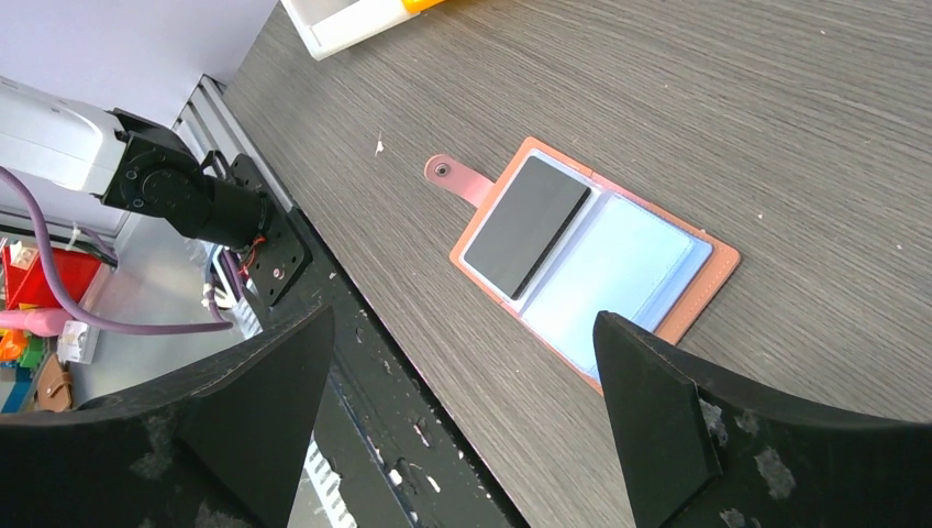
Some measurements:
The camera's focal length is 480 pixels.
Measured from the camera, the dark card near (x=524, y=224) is 32 cm away.
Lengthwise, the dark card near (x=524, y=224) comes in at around 9 cm.
